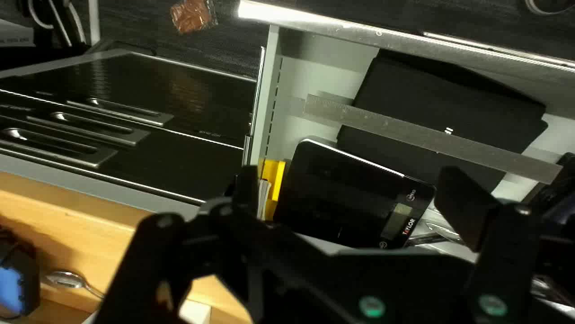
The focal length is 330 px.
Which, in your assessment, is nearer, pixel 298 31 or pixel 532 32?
pixel 298 31

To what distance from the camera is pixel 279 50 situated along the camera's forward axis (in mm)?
385

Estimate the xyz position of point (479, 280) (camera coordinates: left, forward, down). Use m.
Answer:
(-0.042, 0.073, 0.026)

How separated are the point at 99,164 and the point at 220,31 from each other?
90.2 centimetres

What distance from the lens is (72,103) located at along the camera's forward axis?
674mm

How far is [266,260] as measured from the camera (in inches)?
3.42

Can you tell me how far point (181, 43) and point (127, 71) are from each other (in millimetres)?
405

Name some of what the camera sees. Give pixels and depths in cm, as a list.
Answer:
- open drawer (319, 81): 42.5 cm

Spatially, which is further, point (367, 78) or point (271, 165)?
point (271, 165)

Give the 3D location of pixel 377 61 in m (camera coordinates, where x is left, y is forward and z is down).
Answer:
(-0.102, 0.380, -0.117)

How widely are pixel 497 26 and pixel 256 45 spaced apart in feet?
2.679

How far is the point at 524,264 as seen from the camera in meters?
0.082

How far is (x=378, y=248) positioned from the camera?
1.649 ft

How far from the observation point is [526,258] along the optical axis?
0.277ft

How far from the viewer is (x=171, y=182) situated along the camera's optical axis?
0.490m

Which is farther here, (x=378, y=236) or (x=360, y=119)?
(x=378, y=236)

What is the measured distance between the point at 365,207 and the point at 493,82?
221mm

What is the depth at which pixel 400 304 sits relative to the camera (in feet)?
0.246
